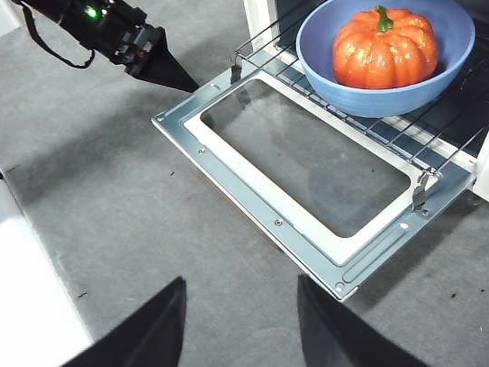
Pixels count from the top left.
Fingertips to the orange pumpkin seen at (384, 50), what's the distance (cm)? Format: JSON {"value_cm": 25.6}
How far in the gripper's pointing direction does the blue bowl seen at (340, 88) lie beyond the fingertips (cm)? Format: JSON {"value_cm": 21.1}
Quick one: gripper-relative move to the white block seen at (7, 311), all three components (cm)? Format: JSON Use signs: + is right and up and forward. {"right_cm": -22.5, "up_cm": -17.9, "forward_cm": 22.3}
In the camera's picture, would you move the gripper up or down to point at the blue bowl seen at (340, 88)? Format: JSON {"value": "up"}
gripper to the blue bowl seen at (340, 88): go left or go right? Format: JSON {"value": "right"}
